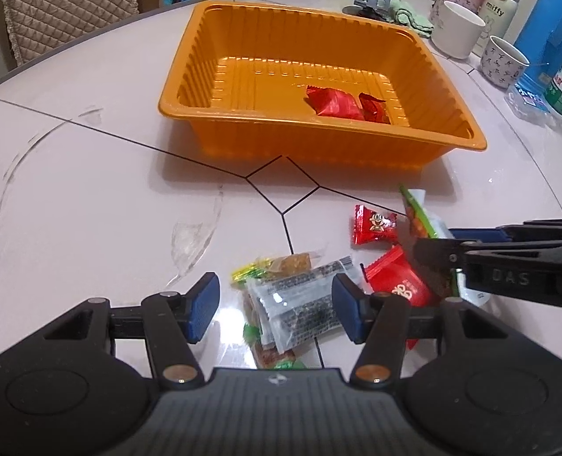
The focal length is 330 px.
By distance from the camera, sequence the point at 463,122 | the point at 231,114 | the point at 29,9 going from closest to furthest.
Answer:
the point at 231,114
the point at 463,122
the point at 29,9

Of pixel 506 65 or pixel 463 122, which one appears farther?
pixel 506 65

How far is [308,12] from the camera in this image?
0.320m

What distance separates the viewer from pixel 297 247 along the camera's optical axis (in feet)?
0.806

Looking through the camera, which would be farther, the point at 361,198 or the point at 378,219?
the point at 361,198

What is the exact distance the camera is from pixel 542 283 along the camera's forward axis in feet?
0.370

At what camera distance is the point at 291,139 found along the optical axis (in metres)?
0.256

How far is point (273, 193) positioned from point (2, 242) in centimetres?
24.0

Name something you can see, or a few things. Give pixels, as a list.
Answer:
- orange tray (440, 132)
- clear black-printed packet (299, 300)
- blue jug (559, 13)

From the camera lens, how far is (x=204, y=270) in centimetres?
22.5

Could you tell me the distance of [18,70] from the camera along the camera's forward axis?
304mm

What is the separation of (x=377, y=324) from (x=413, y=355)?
0.536 ft

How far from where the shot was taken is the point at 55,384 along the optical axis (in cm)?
5.0

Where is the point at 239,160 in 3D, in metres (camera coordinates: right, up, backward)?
(-0.036, 0.058, -0.279)

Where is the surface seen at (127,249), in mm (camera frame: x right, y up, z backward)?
(-112, -17, -223)

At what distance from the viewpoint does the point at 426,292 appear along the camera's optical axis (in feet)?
0.687

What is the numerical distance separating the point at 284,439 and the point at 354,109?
0.938 feet

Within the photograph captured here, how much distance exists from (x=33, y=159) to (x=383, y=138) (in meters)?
0.321
